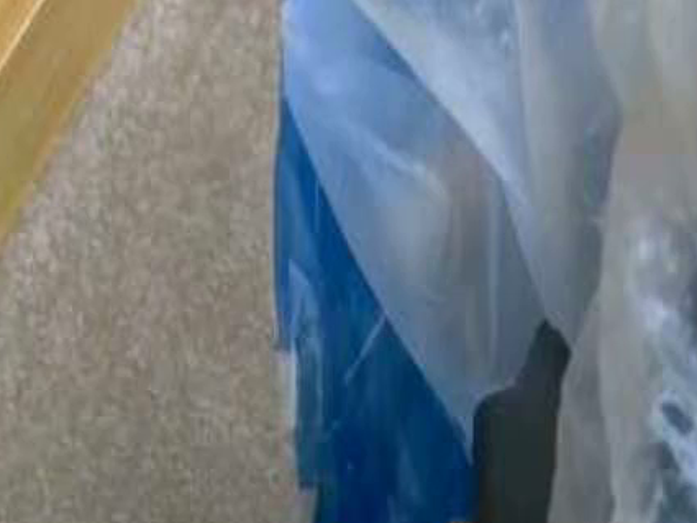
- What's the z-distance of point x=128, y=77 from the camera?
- About 0.547 metres
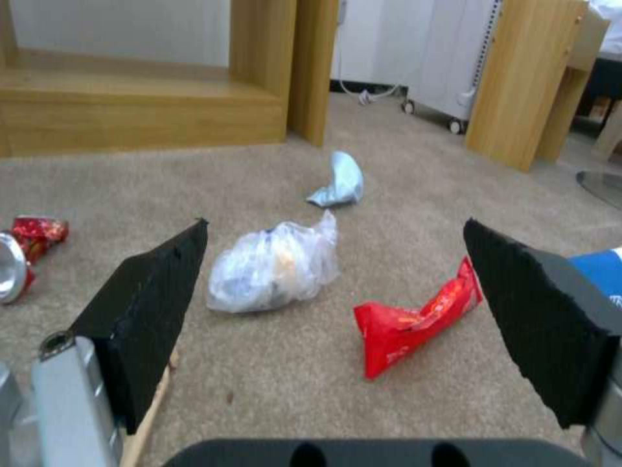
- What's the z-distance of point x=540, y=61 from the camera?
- About 1.012 metres
